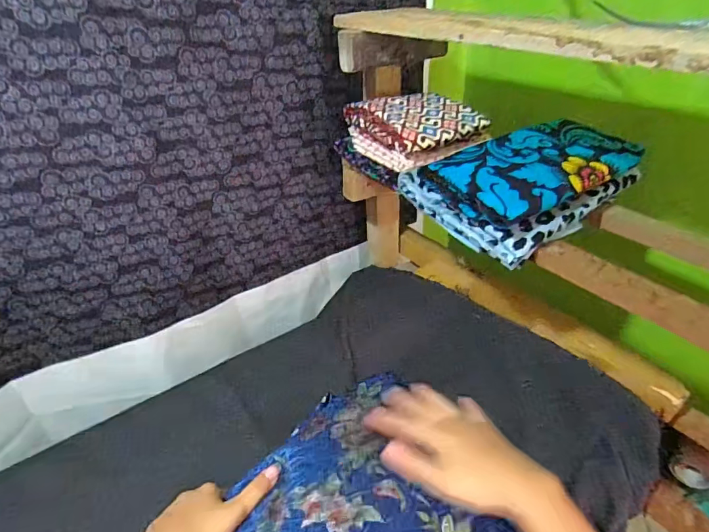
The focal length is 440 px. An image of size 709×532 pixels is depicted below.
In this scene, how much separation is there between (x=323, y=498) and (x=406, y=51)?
2.065 feet

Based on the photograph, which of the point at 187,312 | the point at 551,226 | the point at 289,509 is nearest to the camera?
the point at 289,509

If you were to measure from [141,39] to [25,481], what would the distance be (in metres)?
0.56

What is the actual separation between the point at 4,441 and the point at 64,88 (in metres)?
0.56

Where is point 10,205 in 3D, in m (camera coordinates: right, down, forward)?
(-0.452, -0.079, 0.572)

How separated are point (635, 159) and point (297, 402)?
1.834 feet

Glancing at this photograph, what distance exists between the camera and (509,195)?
1.605 feet

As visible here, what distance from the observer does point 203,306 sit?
804 millimetres

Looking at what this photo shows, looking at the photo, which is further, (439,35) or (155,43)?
(155,43)

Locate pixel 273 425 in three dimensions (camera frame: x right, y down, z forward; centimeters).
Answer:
(-10.6, 20.9, 57.2)

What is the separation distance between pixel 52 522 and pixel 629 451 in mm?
659

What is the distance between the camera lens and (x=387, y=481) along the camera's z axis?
37.7 centimetres

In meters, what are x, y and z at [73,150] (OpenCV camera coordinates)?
(-0.373, -0.153, 0.578)

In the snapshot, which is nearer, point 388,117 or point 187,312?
point 388,117

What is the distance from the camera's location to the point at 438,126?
0.63 m

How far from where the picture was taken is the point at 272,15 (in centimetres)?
65.7

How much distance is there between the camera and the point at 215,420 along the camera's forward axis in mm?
570

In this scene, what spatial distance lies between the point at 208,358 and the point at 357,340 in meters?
0.34

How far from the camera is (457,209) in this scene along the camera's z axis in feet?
1.74

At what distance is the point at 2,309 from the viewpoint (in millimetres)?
626

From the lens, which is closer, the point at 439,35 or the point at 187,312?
the point at 439,35

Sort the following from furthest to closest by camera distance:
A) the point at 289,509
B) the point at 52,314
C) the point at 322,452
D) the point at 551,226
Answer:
the point at 52,314
the point at 551,226
the point at 322,452
the point at 289,509

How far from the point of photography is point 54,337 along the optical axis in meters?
0.69
